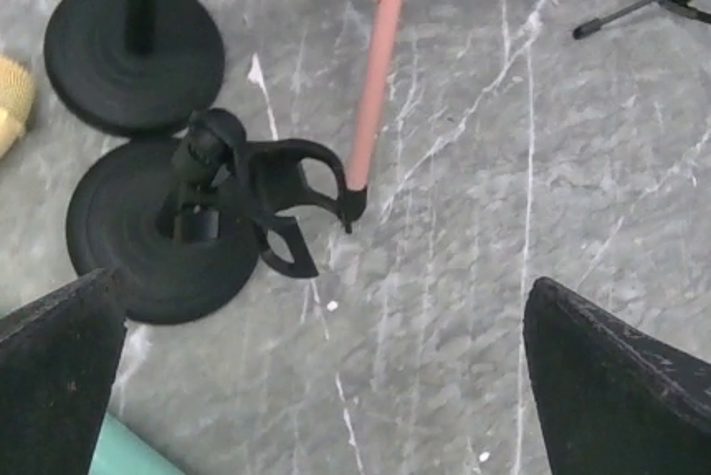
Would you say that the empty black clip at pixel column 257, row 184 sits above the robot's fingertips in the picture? Yep.
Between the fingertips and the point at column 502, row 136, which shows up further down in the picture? The fingertips.
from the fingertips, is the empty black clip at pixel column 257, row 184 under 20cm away Yep.
